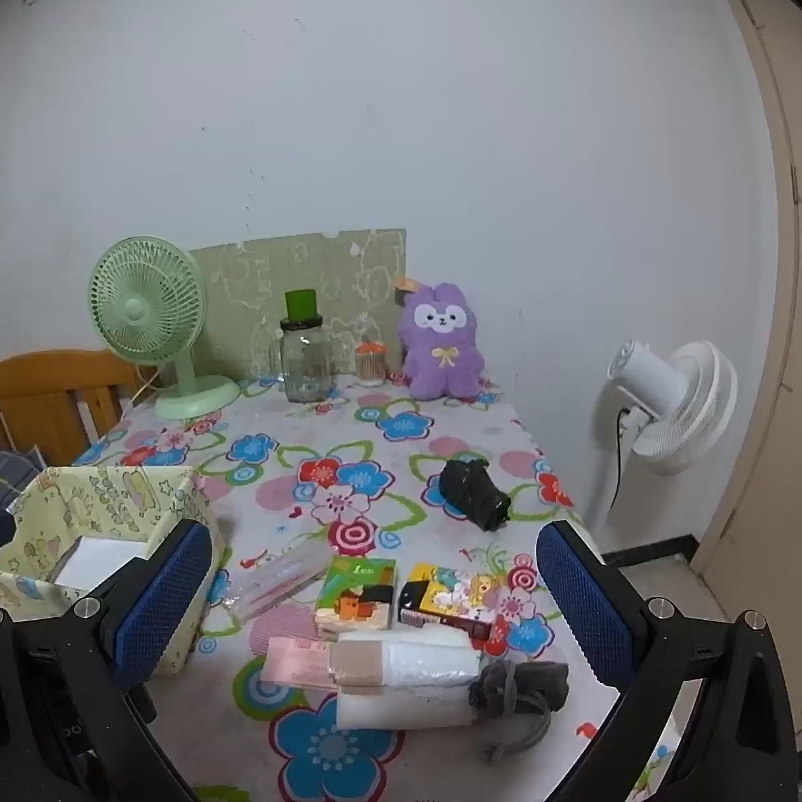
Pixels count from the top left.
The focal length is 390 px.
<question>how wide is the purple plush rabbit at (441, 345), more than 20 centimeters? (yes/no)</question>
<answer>No</answer>
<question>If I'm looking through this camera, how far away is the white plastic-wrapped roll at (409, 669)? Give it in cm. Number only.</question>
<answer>19.8</answer>
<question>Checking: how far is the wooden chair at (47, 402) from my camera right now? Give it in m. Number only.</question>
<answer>0.795</answer>
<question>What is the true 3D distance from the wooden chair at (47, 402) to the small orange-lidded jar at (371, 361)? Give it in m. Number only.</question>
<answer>0.896</answer>
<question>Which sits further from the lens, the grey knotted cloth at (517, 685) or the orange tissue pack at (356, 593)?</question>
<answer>orange tissue pack</answer>
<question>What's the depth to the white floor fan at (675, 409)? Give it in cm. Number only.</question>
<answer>58.1</answer>
